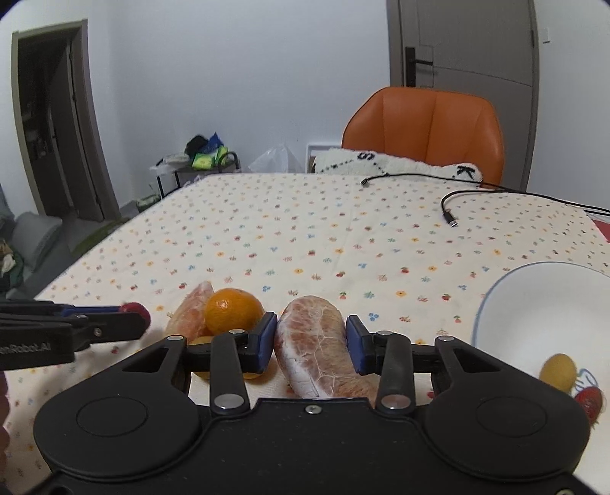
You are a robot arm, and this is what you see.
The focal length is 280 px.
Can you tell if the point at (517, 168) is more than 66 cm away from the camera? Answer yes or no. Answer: yes
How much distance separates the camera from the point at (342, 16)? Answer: 116 cm
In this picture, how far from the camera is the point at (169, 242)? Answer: 30 cm
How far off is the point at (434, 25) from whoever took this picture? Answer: 104 cm
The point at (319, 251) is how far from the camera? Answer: 27 cm
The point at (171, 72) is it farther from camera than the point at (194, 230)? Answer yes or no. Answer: yes
